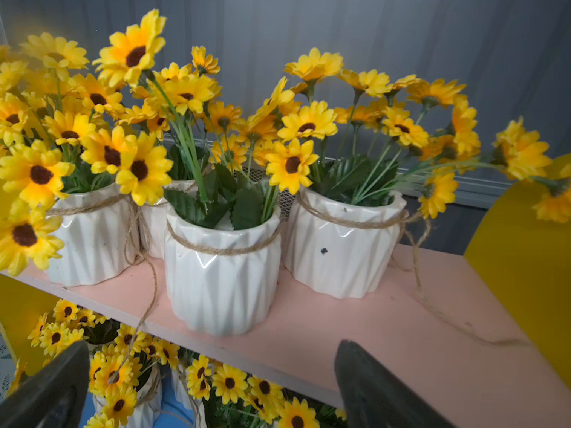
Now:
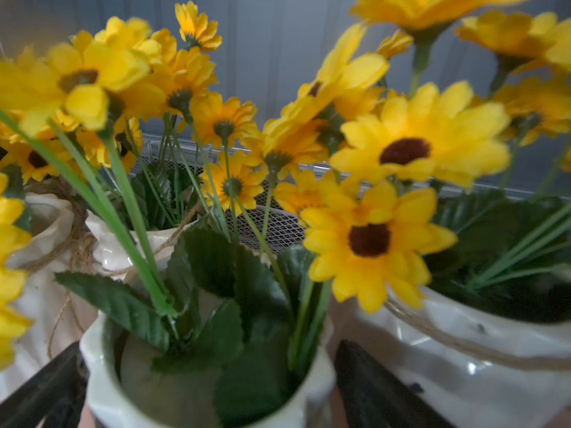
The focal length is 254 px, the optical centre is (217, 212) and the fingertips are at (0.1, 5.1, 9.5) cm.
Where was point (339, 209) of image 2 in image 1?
[281, 152]
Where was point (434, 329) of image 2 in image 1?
[330, 216]
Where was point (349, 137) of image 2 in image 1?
[285, 122]
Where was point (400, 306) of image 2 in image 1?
[316, 210]
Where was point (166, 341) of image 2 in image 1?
[203, 219]
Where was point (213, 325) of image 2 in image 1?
[226, 203]
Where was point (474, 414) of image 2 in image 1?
[348, 256]
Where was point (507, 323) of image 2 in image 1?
[355, 206]
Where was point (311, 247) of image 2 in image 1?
[269, 171]
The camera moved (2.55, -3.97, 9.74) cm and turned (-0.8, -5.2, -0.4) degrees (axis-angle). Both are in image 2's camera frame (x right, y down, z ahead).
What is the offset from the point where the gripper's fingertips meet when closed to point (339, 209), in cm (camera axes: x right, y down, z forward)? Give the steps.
Match in image 1: (281, 152)
Lens distortion: small, but non-square pixels can throw off triangulation
Estimated depth ≈ 7.5 cm
Right of the camera = (x - centre x) × depth / focal length = (339 - 217) × 7.5 / 254 = 3.6 cm
Down from the camera = (y - centre y) × depth / focal length = (209 - 212) × 7.5 / 254 = -0.1 cm
From the fingertips = (right, down, depth) - fingertips = (3.6, -0.1, 7.5) - (0.1, 5.1, 9.5) = (3.5, -5.2, -2.0) cm
Between the fingers? no
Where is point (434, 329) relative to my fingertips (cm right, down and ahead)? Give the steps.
Match in image 1: (330, 216)
Lens distortion: small
Without the rotation = (330, 216) rotated by (0.8, 5.2, 0.4) degrees = (359, 213)
Disparity in y = 213 - 329 = -116 px
Pixels from centre = 213 - 212 = 1 px
Depth = (focal length × move down - pixels from centre × move ahead) / disparity = (254 × (-3.97) - 1 × 9.74) / (-116) = (-1008.38 - 9.74) / (-116) = -1018.12 / (-116) = 8.8 cm
Right of the camera ≈ 7.5 cm
Down from the camera ≈ 3.8 cm
From the fingertips = (right, down, depth) - fingertips = (7.5, 3.8, 8.8) - (0.1, 5.1, 9.5) = (7.4, -1.3, -0.7) cm
Between the fingers? no
